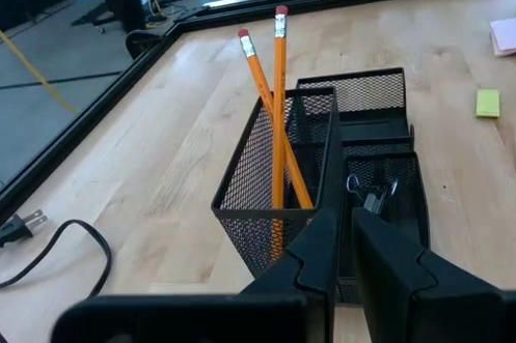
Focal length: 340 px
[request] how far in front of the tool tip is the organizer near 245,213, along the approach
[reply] 4.7 centimeters
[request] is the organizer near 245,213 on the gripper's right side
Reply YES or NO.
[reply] NO
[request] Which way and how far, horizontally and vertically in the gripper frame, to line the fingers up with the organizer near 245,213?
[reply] left: 4.1 centimeters / down: 2.4 centimeters
